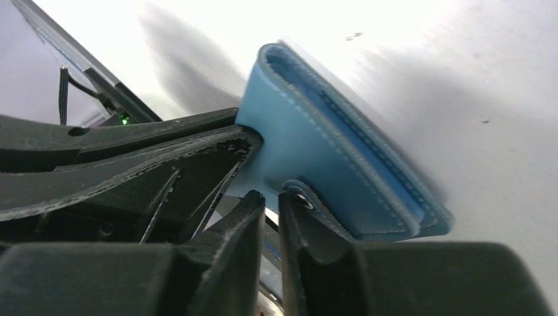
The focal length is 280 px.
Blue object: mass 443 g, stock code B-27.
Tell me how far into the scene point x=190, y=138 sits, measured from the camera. about 5 in
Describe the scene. A dark gripper reaches in from the left and bottom of the view, close to a blue object with a curved edge. The object rests on a pale surface with a few small dark specks. A thin black cable and a tiny green light can be seen at the upper left.
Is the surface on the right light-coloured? Yes, the surface on the right is light-coloured.
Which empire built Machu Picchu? Machu Picchu was built by the Inca Empire.
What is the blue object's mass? 443 g
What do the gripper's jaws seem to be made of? They seem to be made of black plastic or a similar dark material.
